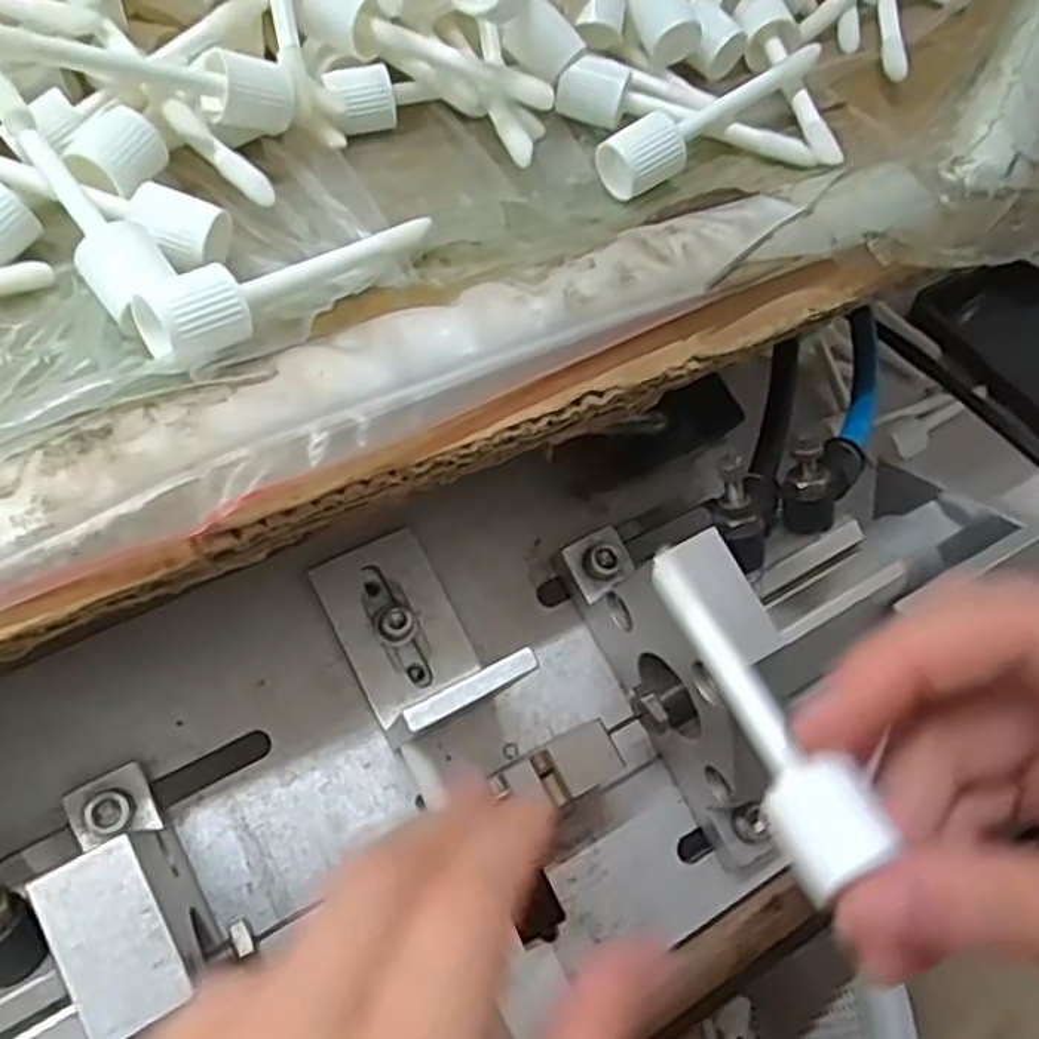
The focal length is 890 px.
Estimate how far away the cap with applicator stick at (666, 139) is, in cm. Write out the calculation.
Endpoints: (600, 180), (820, 53)
Physical size ~ 7.8 cm
Size in the image = sqrt((820 - 600)**2 + (180 - 53)**2) = 254 px
Distance from the camera = focal length * physical size / size in the image = 890 * 7.8 / 254 = 27.3 cm
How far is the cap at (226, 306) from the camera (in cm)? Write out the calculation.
Endpoints: (143, 342), (429, 218)
Physical size ~ 7.7 cm
Size in the image = sqrt((429 - 143)**2 + (342 - 218)**2) = 312 px
Distance from the camera = focal length * physical size / size in the image = 890 * 7.7 / 312 = 22.0 cm
